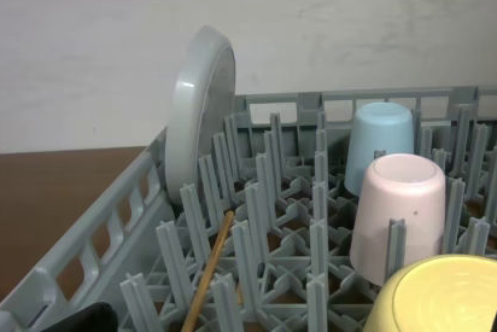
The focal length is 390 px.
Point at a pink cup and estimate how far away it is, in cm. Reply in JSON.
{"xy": [403, 186], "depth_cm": 26.8}
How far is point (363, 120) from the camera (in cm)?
38.0
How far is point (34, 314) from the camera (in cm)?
21.9
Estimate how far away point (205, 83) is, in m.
0.336
